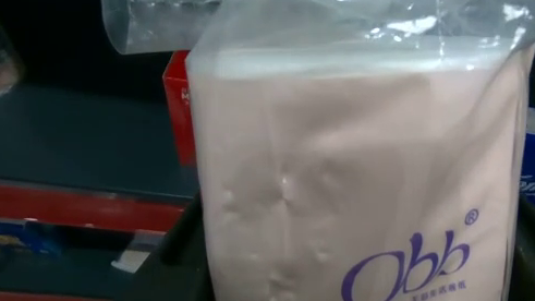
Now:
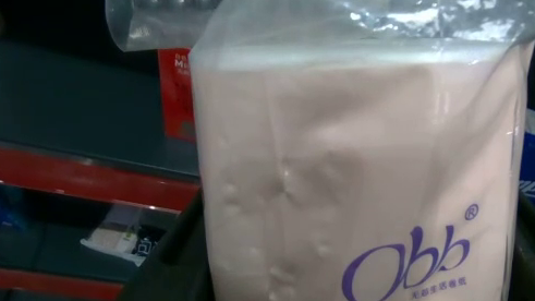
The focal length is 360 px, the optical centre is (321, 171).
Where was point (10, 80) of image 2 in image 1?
[33, 122]
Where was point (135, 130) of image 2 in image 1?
[151, 160]
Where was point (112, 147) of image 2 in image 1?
[130, 180]
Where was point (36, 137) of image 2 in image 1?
[59, 176]
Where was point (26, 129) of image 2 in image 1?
[50, 168]
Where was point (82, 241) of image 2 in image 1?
[112, 264]
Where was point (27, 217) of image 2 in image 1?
[61, 244]
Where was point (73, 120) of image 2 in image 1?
[92, 156]
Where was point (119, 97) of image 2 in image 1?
[134, 129]
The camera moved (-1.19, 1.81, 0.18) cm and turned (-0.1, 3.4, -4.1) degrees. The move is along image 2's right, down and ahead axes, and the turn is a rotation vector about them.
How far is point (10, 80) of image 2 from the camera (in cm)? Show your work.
In image 1: (33, 122)
Lens distortion: small
Corrected for the turn = (33, 122) rotated by (0.1, -3.4, 4.1) degrees = (1, 97)
Disparity in y = 97 - 80 = 17 px
Pixels from centre = 97 - 171 = -74 px
Depth = (focal length × move down - pixels from centre × move ahead) / disparity = (360 × 1.81 - (-74) × 0.18) / 17 = (651.6 - (-13.32)) / 17 = 664.92 / 17 = 39.1 cm
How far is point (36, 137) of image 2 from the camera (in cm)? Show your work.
In image 1: (59, 176)
Lens distortion: small
Corrected for the turn = (59, 176) rotated by (0.1, -3.4, 4.1) degrees = (25, 155)
Disparity in y = 155 - 137 = 18 px
Pixels from centre = 155 - 171 = -16 px
Depth = (focal length × move down - pixels from centre × move ahead) / disparity = (360 × 1.81 - (-16) × 0.18) / 18 = (651.6 - (-2.88)) / 18 = 654.48 / 18 = 36.4 cm
